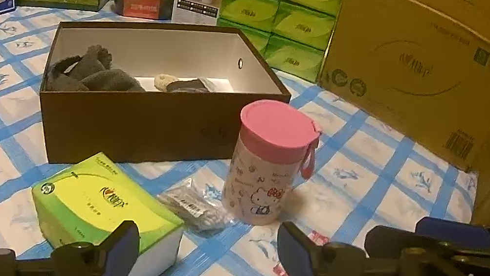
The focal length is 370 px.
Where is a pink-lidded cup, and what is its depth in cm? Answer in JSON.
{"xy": [268, 163], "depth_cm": 40.6}
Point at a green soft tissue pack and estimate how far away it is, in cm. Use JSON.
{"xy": [106, 207], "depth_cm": 34.1}
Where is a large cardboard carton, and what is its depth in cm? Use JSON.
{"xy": [429, 60], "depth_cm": 60.7}
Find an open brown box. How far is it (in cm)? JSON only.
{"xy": [160, 119], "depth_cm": 47.5}
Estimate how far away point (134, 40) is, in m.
0.65
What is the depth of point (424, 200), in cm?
54.8
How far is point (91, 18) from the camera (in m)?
0.92
